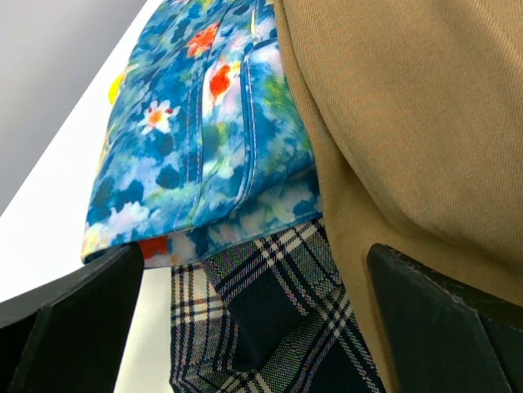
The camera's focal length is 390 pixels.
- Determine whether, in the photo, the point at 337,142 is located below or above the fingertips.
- Above
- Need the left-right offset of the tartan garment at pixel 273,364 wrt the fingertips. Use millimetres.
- Right 6 millimetres
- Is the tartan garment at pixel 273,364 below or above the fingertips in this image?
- Below
